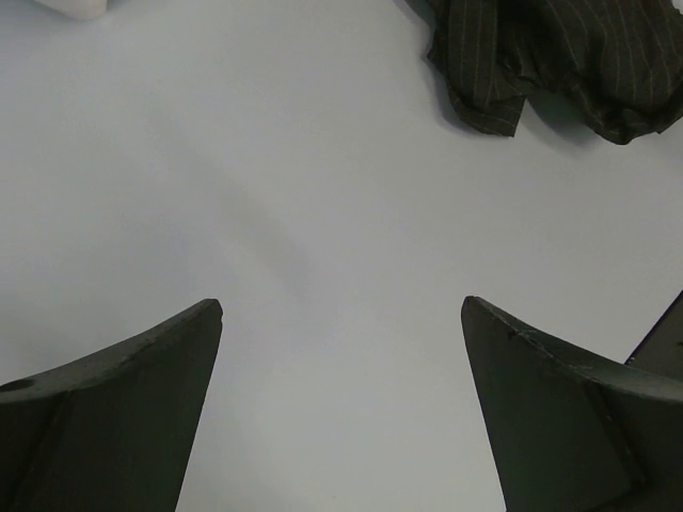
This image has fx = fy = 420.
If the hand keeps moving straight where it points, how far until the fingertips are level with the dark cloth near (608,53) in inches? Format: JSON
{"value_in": 8.8}
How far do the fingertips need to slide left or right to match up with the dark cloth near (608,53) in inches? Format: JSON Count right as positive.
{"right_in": 7.7}
